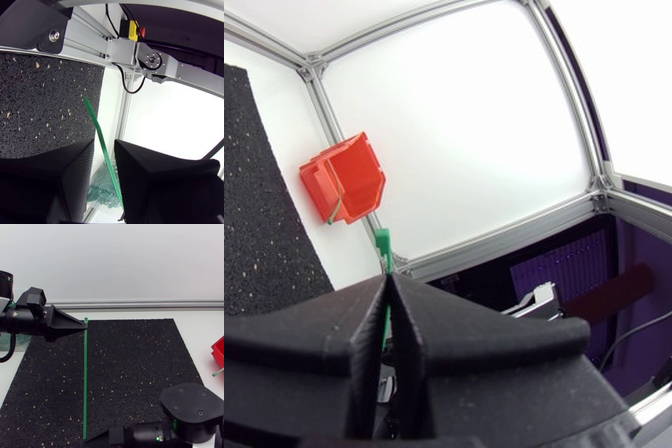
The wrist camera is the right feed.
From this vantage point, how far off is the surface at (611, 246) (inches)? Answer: Close to 106.4 in.
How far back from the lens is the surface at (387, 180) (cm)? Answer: I'd estimate 82.4 cm.
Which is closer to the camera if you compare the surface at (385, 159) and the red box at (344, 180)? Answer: The red box at (344, 180) is nearer.
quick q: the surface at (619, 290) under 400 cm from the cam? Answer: yes
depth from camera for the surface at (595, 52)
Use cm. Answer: Roughly 59.5 cm from the viewpoint.
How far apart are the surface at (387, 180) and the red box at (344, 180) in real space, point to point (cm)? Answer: Roughly 15.9 cm in a straight line.
